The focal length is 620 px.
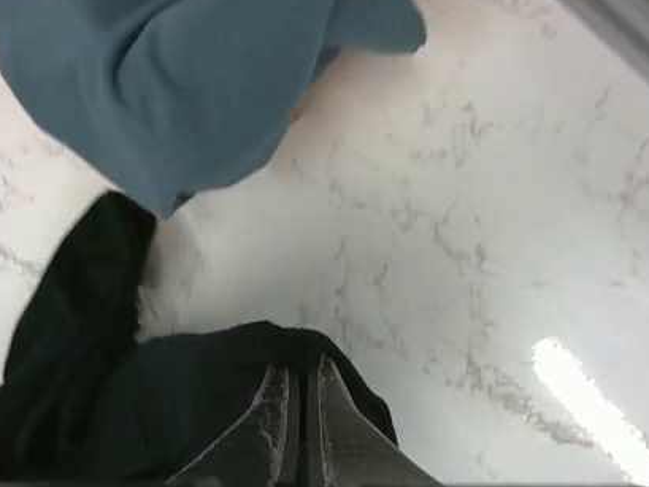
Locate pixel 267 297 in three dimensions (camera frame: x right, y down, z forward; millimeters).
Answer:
(-41, 39, 442)

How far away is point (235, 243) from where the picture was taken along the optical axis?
1.494ft

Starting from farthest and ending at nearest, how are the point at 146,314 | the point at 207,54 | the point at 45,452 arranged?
the point at 146,314 → the point at 45,452 → the point at 207,54

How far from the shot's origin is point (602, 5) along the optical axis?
16.28 inches

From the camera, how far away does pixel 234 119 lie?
29.8 centimetres

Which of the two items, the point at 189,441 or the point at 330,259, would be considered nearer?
the point at 189,441

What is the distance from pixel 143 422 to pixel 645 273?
0.332 metres

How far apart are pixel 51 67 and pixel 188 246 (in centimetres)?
19.2

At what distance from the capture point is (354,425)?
0.098m

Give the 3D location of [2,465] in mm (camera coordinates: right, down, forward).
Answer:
(-228, 157, 421)

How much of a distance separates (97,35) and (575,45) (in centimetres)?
29.6

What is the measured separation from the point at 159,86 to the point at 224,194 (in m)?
0.187

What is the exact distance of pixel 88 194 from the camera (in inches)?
19.63

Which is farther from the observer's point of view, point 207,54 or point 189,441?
point 189,441

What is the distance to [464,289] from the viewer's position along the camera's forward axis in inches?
15.95

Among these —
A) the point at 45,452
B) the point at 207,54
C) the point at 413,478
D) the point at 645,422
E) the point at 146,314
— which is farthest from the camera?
the point at 146,314

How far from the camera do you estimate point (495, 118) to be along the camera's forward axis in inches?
16.46

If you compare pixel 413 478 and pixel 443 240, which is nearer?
pixel 413 478

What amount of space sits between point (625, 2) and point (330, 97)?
0.200 m

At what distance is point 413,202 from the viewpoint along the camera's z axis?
1.391 ft

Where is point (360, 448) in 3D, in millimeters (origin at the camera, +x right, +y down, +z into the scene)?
(5, 30, 89)

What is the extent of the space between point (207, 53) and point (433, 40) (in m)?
0.211

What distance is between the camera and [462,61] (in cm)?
43.1
